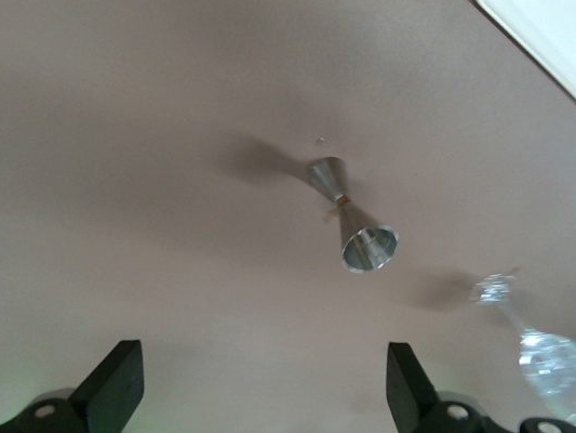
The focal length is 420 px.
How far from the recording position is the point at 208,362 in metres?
0.564

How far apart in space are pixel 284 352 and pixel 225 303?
14.7cm

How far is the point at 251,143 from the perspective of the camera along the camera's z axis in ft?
1.257

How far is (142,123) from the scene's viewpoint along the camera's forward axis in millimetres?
346

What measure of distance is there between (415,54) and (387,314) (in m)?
0.372

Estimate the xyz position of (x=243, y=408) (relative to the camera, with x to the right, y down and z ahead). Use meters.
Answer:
(-0.070, 0.301, 0.661)

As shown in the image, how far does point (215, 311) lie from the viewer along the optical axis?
50.9 cm

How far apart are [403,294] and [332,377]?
192mm

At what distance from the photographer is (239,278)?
1.594 feet

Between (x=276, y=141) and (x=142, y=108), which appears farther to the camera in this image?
(x=276, y=141)

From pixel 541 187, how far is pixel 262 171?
36.7 cm

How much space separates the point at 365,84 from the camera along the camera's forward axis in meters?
0.377

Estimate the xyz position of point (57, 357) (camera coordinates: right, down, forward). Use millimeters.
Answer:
(-267, 163, 487)

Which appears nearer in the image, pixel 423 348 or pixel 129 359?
pixel 129 359

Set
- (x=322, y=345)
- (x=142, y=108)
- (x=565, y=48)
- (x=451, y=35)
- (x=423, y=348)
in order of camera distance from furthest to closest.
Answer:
(x=423, y=348) → (x=322, y=345) → (x=565, y=48) → (x=451, y=35) → (x=142, y=108)

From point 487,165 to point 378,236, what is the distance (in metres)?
0.212

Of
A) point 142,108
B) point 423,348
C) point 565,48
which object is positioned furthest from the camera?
point 423,348

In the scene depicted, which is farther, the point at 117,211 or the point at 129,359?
the point at 117,211

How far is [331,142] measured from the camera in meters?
0.404

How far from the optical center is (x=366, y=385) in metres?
0.718

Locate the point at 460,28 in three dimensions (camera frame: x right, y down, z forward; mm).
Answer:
(154, -167, 366)

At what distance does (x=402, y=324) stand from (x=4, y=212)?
1.723 feet

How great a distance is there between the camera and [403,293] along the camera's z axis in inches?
23.09
